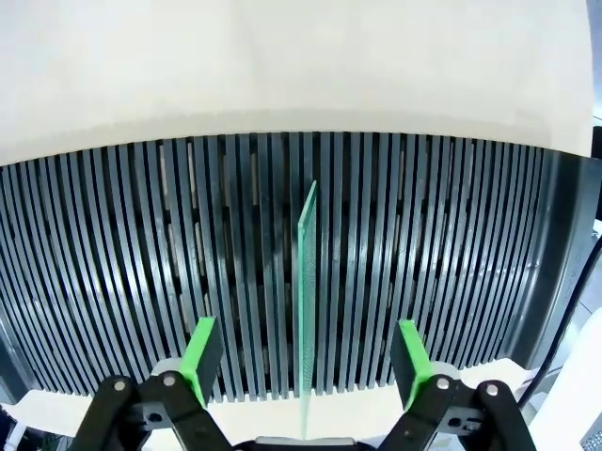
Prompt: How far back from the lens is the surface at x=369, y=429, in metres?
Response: 0.29 meters

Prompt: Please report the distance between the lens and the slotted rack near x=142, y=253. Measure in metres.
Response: 0.18 meters

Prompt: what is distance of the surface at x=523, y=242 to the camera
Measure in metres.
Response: 0.21 meters

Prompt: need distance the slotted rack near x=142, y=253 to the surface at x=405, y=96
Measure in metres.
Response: 0.18 meters

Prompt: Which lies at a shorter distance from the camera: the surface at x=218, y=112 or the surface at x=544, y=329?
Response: the surface at x=218, y=112

